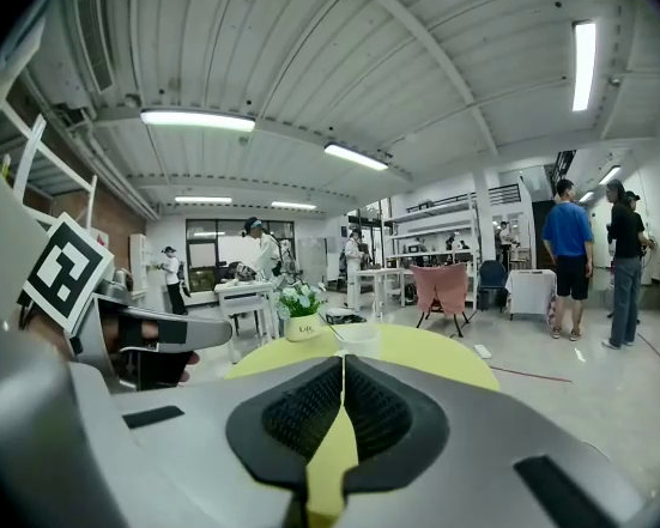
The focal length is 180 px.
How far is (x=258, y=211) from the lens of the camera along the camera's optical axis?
5304 mm

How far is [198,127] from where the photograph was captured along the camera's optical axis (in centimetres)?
193.4

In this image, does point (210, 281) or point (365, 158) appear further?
point (210, 281)

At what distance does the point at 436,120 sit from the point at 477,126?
2.596ft

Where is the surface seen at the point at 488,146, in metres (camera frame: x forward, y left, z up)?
(2.351, -2.931, 2.253)

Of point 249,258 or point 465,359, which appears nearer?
point 465,359

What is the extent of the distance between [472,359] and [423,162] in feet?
13.618

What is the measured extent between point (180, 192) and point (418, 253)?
556.3 cm

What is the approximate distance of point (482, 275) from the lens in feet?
8.484

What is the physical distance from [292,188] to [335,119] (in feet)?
7.932

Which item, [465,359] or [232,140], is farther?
[232,140]

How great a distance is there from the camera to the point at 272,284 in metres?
2.008

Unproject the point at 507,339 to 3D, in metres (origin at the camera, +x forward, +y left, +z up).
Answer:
(1.400, -1.961, -0.845)

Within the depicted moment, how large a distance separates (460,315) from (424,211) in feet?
6.939

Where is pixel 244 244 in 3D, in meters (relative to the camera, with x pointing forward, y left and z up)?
(5.251, 2.573, 0.579)

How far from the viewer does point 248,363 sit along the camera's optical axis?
0.437 metres

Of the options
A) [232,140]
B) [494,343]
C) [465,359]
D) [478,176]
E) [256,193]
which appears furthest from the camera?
[256,193]

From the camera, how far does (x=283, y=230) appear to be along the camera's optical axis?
5436 mm

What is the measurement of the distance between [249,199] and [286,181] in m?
1.292

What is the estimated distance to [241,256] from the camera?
204.47 inches

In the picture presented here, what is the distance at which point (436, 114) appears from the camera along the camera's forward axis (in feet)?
6.230

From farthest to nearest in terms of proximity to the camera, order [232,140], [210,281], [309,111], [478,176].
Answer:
[210,281], [478,176], [232,140], [309,111]

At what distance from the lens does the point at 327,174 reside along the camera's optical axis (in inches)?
150.62
